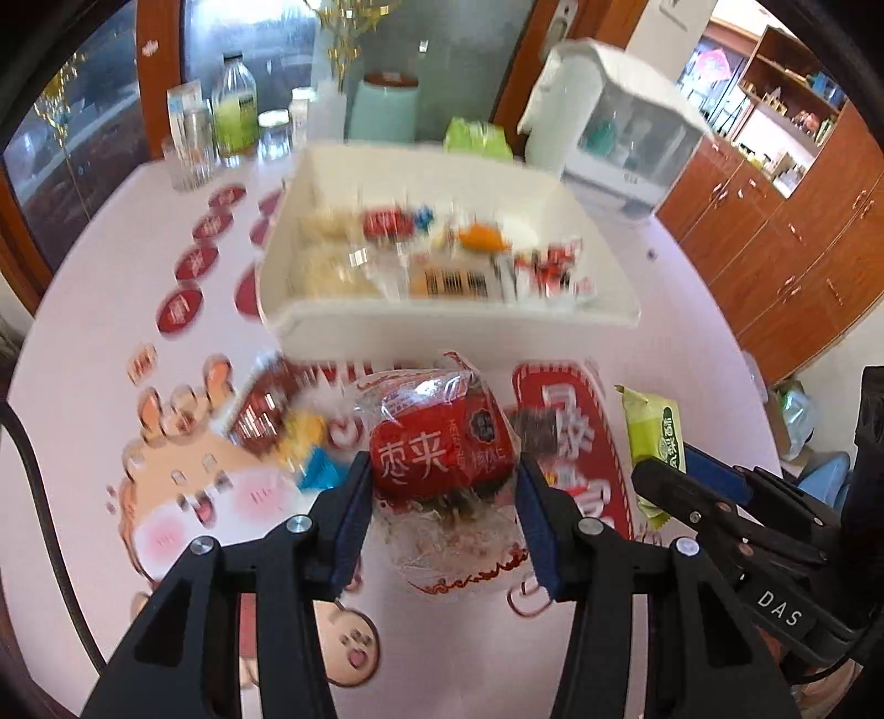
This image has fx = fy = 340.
1. Viewing this photo on a small screen that starts at the top and scrolls down, which of the red snack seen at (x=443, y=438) or the teal canister comes into view first?
the teal canister
2. Does the red snack fail to be nearer the lens than the teal canister?
no
3. Relative to the red snack, does the teal canister belong to the background or the foreground of the shot?
the background
